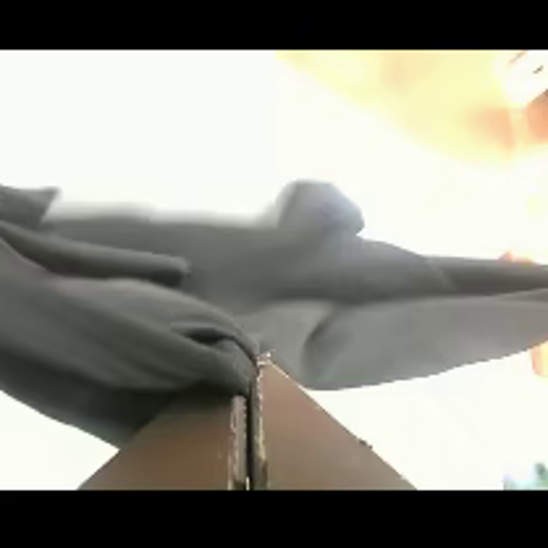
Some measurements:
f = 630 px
Q1. What is the distance between the camera and the spot at pixel (53, 119)?
A1. 470 mm

Q2. Compute the depth of the spot at pixel (119, 153) in camera coordinates.
A2. 513 mm

Q3. Let me know the depth of the spot at pixel (24, 145).
A3. 448 mm

Q4. How far into the scene is the spot at pixel (53, 90), counting from the camera?
A4. 470 mm

